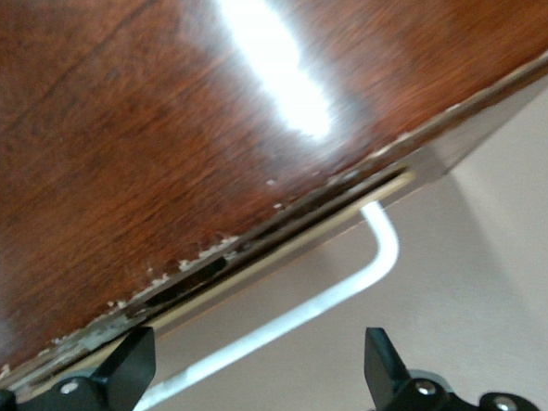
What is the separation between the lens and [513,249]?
0.930ft

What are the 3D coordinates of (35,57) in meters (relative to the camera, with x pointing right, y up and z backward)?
(-0.089, 0.055, -0.136)

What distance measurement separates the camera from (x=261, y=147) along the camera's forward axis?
11.2 centimetres

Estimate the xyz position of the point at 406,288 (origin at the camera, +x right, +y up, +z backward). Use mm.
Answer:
(110, -69, -295)

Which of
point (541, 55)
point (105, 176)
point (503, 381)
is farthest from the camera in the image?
point (503, 381)

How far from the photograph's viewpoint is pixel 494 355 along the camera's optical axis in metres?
0.273

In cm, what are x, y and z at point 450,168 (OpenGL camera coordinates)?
(13.6, 2.9, -27.3)

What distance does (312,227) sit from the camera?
0.484ft

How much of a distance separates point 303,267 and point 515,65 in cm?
23.8

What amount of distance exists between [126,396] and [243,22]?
135 mm

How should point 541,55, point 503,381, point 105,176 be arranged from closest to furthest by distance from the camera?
1. point 541,55
2. point 105,176
3. point 503,381

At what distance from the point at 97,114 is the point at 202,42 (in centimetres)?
4.4

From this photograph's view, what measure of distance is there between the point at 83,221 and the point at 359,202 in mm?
103

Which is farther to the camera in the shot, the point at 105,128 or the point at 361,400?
the point at 361,400

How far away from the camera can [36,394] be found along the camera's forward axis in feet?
0.563

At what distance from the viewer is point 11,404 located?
10.3cm

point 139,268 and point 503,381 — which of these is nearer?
point 139,268

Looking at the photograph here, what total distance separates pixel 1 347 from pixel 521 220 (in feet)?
1.108

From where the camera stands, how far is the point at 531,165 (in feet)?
0.954

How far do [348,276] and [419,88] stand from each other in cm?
22.3

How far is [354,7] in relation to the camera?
0.113m

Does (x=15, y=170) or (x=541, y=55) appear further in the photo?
(x=15, y=170)

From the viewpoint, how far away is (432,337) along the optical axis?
285 mm
